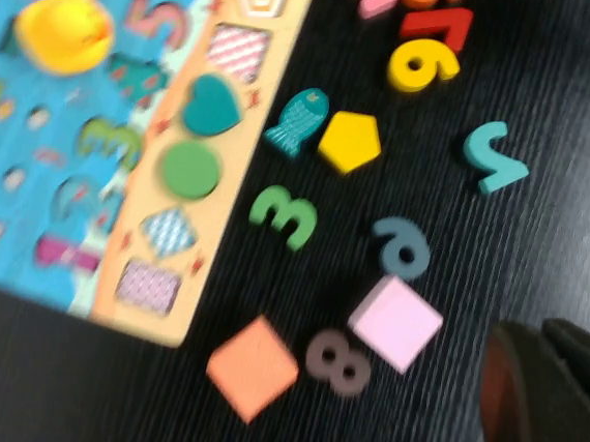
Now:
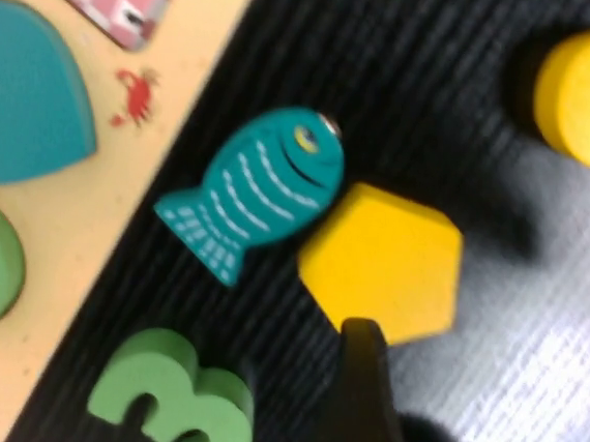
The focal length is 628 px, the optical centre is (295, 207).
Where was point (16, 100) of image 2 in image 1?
[216, 104]
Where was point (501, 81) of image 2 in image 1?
[375, 73]
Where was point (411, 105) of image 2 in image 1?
[347, 86]
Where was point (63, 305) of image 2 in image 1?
[236, 181]
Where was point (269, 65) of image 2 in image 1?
[295, 83]
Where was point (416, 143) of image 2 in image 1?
[352, 99]
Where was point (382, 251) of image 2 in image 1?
[347, 132]
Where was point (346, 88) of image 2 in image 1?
[323, 85]
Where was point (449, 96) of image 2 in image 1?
[359, 81]
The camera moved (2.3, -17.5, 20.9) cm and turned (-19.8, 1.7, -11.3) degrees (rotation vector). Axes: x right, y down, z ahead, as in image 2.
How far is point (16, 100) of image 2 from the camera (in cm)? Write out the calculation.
Match in image 1: (216, 104)
Lens distortion: small
Without the rotation = (216, 104) rotated by (19.8, -1.7, 11.3) degrees = (233, -161)
Parallax in y = -161 − 100 = -261 px
Pixels from centre = -161 − 207 = -368 px
Depth = (focal length × move down − pixels from centre × move ahead) / parallax = (628 × (-17.5) − (-368) × 20.9) / (-261) = (-10990 − (-7691.2)) / (-261) = -3298.8 / (-261) = 12.6 cm
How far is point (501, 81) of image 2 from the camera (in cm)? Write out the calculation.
Match in image 1: (375, 73)
Lens distortion: small
Without the rotation = (375, 73) rotated by (19.8, -1.7, 11.3) degrees = (418, -160)
Parallax in y = -160 − 81 = -241 px
Pixels from centre = -160 − 207 = -367 px
Depth = (focal length × move down − pixels from centre × move ahead) / parallax = (628 × (-17.5) − (-367) × 20.9) / (-241) = (-10990 − (-7670.3)) / (-241) = -3319.7 / (-241) = 13.8 cm
